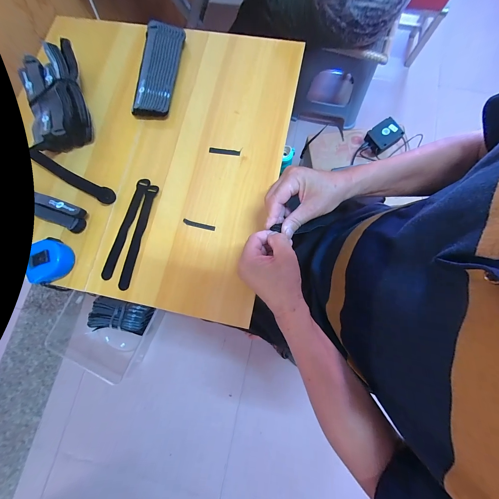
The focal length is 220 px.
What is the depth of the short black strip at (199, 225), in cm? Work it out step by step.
Edges: (182, 221), (215, 229)
Actual size ≈ 6.2 cm
Size in the image = sqrt((215 - 182)^2 + (229 - 221)^2) = 34 px
Depth = focal length * actual size / size in the image = 220 * 6.2 / 34 = 40.1 cm
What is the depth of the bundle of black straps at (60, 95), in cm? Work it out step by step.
Edges: (44, 41), (67, 152)
Actual size ≈ 22.5 cm
Size in the image = sqrt((67 - 44)^2 + (152 - 41)^2) = 113 px
Depth = focal length * actual size / size in the image = 220 * 22.5 / 113 = 43.8 cm
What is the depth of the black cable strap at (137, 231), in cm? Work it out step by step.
Edges: (153, 185), (121, 290)
Actual size ≈ 20.8 cm
Size in the image = sqrt((153 - 121)^2 + (290 - 185)^2) = 110 px
Depth = focal length * actual size / size in the image = 220 * 20.8 / 110 = 41.6 cm
